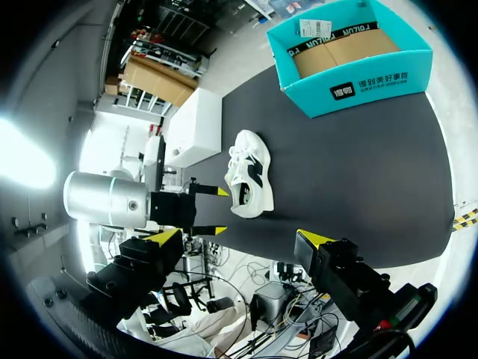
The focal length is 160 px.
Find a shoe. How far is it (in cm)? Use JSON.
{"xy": [250, 178], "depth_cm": 43.6}
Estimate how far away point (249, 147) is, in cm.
47.8
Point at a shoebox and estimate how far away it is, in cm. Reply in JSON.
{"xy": [351, 81], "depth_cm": 22.1}
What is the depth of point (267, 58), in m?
1.614
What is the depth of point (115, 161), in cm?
364.3
